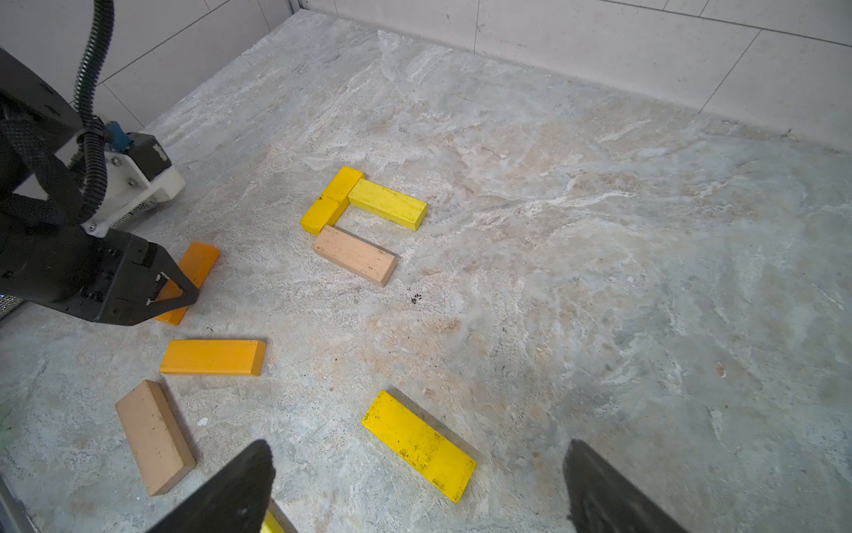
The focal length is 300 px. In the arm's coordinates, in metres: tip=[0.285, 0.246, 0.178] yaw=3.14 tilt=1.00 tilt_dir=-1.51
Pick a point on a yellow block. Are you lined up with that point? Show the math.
Yellow block: at (445, 465)
Spot straight below the gripper: (432, 464)
Gap right in the picture ≈ 0.009 m
Gap up in the picture ≈ 0.000 m
Picture right, in the arm's axes = (cos(yaw), sin(yaw)) = (cos(3.14), sin(3.14)) = (-1.000, 0.002)
Picture up, in the arm's axes = (-sin(yaw), cos(yaw)) = (-0.002, -1.000)
Move = gap right · picture right + gap up · picture up = 0.009 · (-1.000, 0.002) + 0.000 · (-0.002, -1.000) = (-0.009, 0.000) m
Target = tip + move = (0.285, 0.246) + (-0.009, 0.000) = (0.276, 0.246) m
Length of the move = √((-0.009)² + 0.000²) = 0.009 m
Lined up (within 0.02 m)? 0.009 < 0.02, so yes
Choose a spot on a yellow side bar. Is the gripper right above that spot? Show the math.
Yellow side bar: at (404, 209)
Spot straight below the gripper: (432, 464)
Gap right in the picture ≈ -0.027 m
Gap up in the picture ≈ 0.231 m
Picture right, in the arm's axes = (cos(yaw), sin(yaw)) = (cos(3.14), sin(3.14)) = (-1.000, 0.002)
Picture up, in the arm's axes = (-sin(yaw), cos(yaw)) = (-0.002, -1.000)
Move = gap right · picture right + gap up · picture up = -0.027 · (-1.000, 0.002) + 0.231 · (-0.002, -1.000) = (0.027, -0.231) m
Target = tip + move = (0.285, 0.246) + (0.027, -0.231) = (0.312, 0.015) m
Length of the move = √(0.027² + (-0.231)²) = 0.233 m
Lined up (within 0.02 m)? 0.233 ≥ 0.02, so no
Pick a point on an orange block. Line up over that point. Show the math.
Orange block: at (202, 254)
Spot straight below the gripper: (432, 464)
Gap right in the picture ≈ -0.257 m
Gap up in the picture ≈ 0.192 m
Picture right, in the arm's axes = (cos(yaw), sin(yaw)) = (cos(3.14), sin(3.14)) = (-1.000, 0.002)
Picture up, in the arm's axes = (-sin(yaw), cos(yaw)) = (-0.002, -1.000)
Move = gap right · picture right + gap up · picture up = -0.257 · (-1.000, 0.002) + 0.192 · (-0.002, -1.000) = (0.257, -0.193) m
Target = tip + move = (0.285, 0.246) + (0.257, -0.193) = (0.542, 0.053) m
Length of the move = √(0.257² + (-0.193)²) = 0.321 m
Lined up to begin with (within 0.02 m)? 0.321 ≥ 0.02, so no
